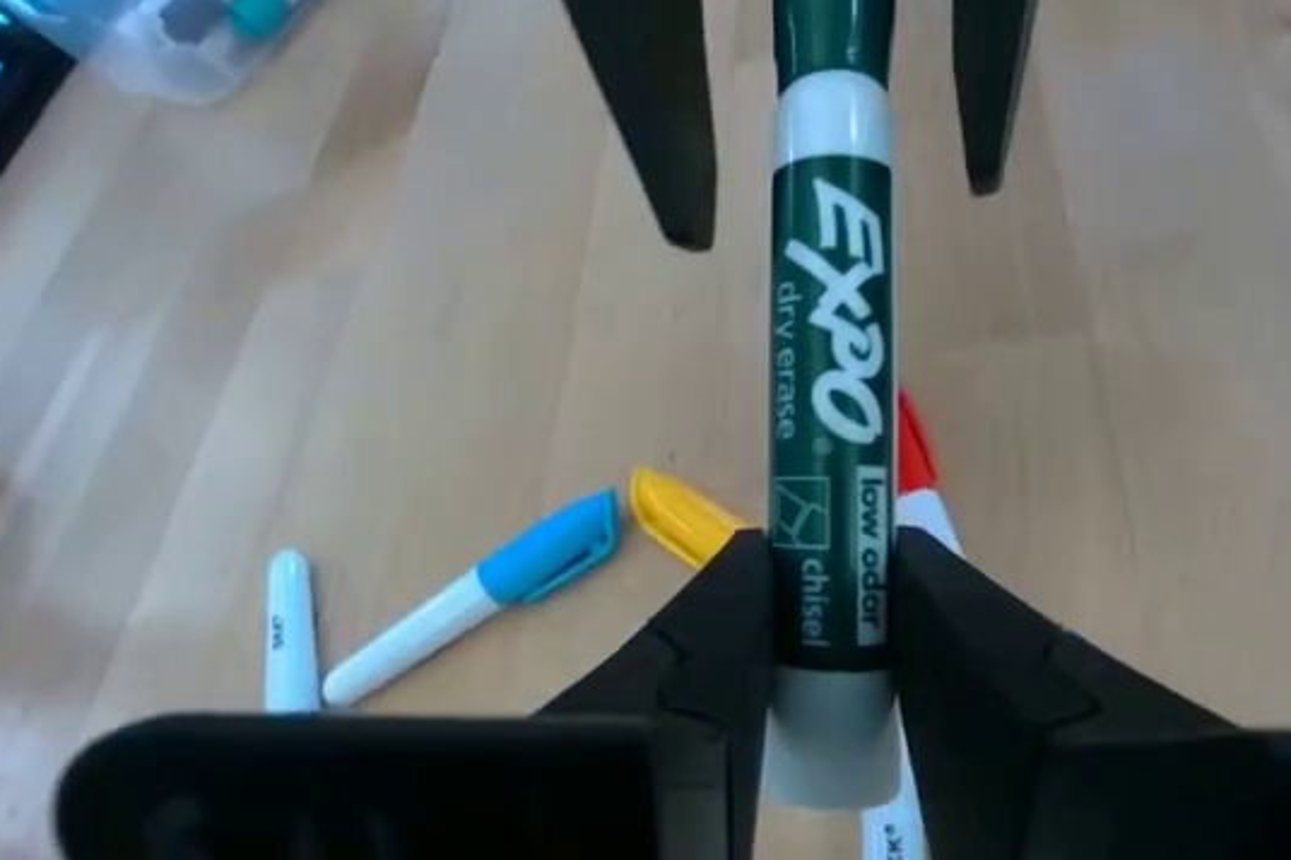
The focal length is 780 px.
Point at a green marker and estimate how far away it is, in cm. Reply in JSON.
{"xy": [834, 757], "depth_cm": 9.4}
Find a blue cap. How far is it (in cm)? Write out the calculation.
Position in the image: (567, 545)
Edge pixels: (489, 592), (614, 515)
Apparent span = √((614 − 489)² + (592 − 515)²) = 147 px
Real span ≈ 3.6 cm
Depth = focal length × real span ÷ apparent span = 780 × 3.6 ÷ 147 = 19.1 cm
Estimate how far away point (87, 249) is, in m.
0.357
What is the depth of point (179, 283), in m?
0.319
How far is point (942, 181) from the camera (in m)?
0.219
